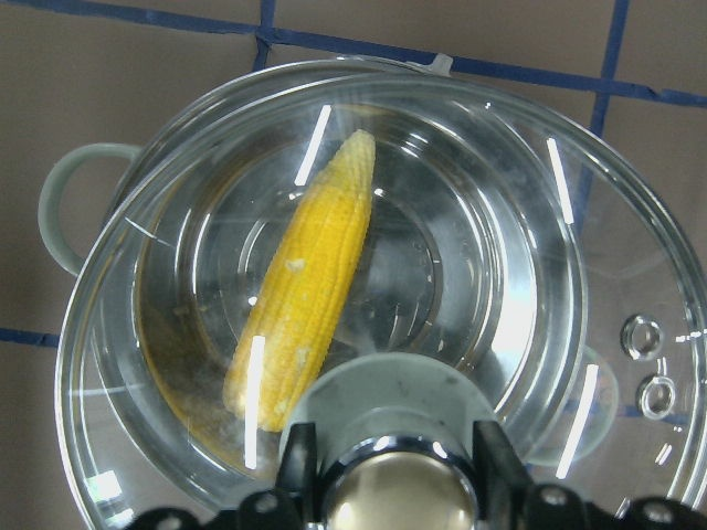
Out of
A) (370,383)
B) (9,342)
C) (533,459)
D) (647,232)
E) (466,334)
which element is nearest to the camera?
(370,383)

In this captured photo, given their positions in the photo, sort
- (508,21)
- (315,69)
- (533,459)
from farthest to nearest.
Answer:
(508,21), (533,459), (315,69)

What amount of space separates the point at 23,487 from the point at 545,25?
521mm

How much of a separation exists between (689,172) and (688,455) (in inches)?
9.80

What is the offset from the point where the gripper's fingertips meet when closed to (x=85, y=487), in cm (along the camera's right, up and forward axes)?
(-11.3, -2.5, 3.0)

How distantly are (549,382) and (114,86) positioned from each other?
1.103 ft

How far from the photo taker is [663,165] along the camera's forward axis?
1.208ft

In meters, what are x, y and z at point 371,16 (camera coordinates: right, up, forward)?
(0.008, 0.167, 0.347)

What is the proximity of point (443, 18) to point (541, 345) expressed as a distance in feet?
0.747

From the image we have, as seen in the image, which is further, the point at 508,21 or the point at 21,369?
the point at 21,369

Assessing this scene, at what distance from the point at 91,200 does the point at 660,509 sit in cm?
37.5

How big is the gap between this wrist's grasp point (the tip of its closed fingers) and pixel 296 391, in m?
0.136

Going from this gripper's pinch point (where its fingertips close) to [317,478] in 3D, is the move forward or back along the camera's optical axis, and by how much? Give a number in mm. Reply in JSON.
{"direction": "back", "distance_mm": 23}

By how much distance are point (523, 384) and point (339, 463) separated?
174 millimetres

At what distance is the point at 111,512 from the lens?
0.196 m

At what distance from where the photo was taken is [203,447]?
256 mm

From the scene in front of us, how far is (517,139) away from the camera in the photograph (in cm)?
20.9

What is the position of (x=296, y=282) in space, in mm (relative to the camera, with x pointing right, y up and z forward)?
(-35, -11, 279)

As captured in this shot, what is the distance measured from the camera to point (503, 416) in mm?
278

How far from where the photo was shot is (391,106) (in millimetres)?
206

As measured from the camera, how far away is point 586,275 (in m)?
0.254

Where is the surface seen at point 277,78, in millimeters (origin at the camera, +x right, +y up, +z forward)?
(-37, 82, 230)

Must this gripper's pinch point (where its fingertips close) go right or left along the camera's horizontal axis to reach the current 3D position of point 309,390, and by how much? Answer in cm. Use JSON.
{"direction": "left", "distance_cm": 2.7}

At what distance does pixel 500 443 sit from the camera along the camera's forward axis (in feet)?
0.458

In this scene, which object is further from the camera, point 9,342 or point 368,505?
point 9,342

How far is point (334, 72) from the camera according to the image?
236mm

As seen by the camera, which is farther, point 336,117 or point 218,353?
point 218,353
